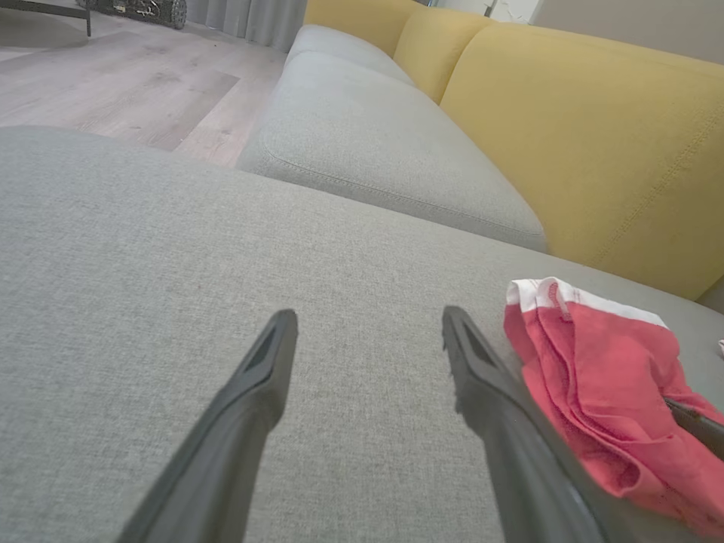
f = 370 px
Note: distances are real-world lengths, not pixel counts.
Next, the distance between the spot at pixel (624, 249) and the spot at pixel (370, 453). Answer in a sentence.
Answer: As the crow flies, the spot at pixel (624, 249) to the spot at pixel (370, 453) is 64.2 cm.
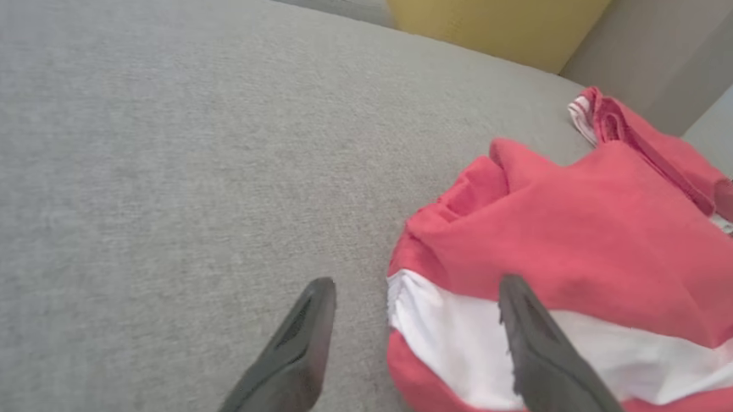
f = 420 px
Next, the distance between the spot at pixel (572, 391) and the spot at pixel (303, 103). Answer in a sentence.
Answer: As the crow flies, the spot at pixel (572, 391) to the spot at pixel (303, 103) is 20.8 cm.
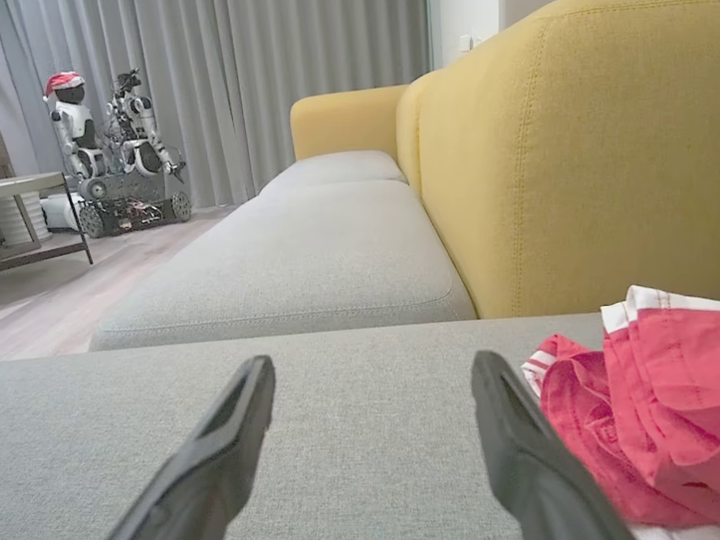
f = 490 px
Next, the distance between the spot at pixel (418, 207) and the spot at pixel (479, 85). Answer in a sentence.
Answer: As the crow flies, the spot at pixel (418, 207) to the spot at pixel (479, 85) is 53.6 cm.
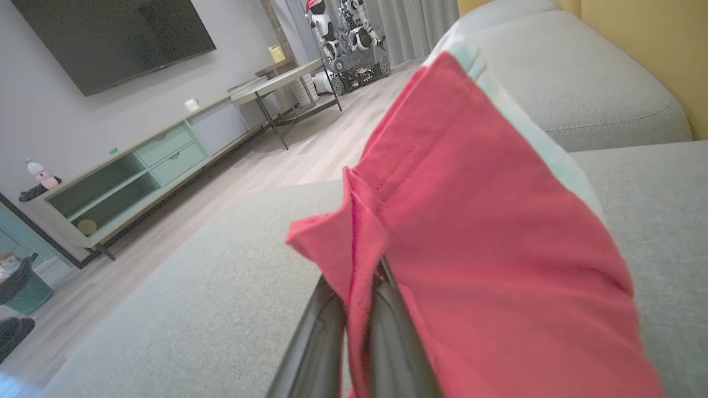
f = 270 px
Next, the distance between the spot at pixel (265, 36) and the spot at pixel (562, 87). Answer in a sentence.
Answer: As the crow flies, the spot at pixel (265, 36) to the spot at pixel (562, 87) is 338.4 cm.
